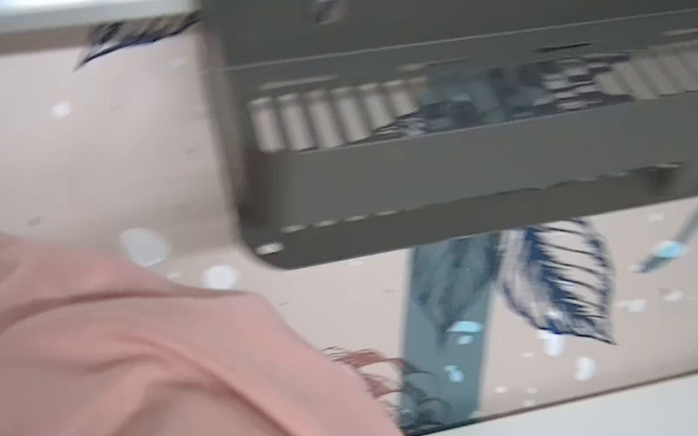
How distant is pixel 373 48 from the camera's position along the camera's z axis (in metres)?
0.336

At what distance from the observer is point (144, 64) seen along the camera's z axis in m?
0.347

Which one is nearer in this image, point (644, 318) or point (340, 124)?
point (340, 124)

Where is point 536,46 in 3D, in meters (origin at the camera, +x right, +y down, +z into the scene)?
(0.102, -0.086, 0.359)

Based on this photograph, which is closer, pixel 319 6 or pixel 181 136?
pixel 319 6

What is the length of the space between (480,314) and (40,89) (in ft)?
1.273

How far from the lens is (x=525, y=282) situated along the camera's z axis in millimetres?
538

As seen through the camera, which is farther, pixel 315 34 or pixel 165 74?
pixel 165 74

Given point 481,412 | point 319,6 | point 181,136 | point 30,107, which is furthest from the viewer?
point 481,412

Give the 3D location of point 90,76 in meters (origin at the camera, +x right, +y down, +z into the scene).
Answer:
(-0.149, -0.074, 0.340)

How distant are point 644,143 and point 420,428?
0.404m

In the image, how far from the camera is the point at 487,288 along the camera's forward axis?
52.7 cm

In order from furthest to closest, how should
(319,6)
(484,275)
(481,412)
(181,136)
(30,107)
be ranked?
(481,412) > (484,275) > (181,136) > (30,107) > (319,6)

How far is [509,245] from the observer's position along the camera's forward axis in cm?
51.1

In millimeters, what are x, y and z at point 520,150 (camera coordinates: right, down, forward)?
(63, -22, 238)

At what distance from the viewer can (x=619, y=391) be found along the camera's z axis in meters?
0.625

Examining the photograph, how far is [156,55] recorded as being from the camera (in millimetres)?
346

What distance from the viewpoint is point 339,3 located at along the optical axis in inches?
12.23

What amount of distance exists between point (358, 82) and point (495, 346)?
32.6 centimetres

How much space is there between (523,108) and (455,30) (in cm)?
5.4

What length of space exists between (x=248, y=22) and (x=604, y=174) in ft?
0.575

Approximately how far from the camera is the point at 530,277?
0.537 m

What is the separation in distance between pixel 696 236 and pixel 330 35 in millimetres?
420
